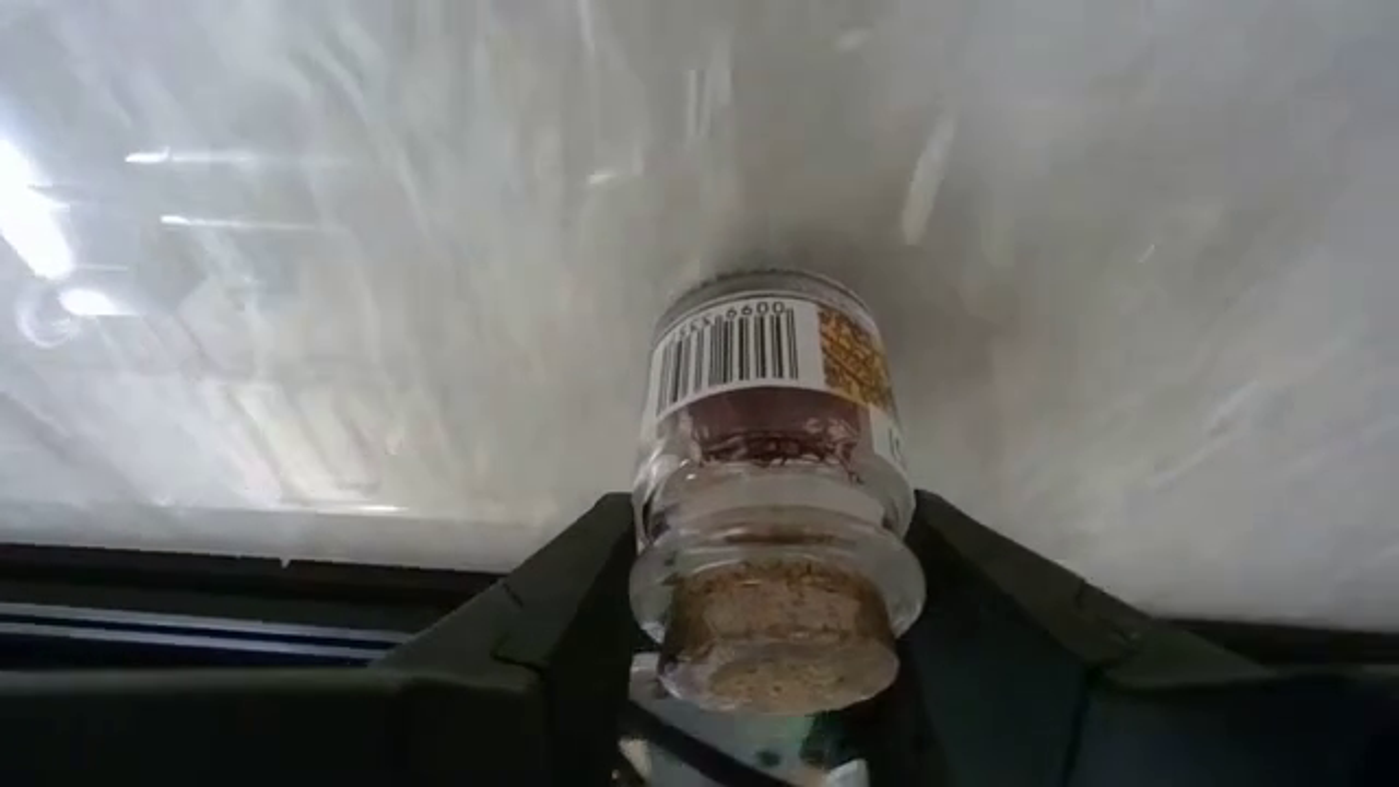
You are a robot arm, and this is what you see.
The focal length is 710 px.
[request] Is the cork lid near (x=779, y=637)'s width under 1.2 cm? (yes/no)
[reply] No
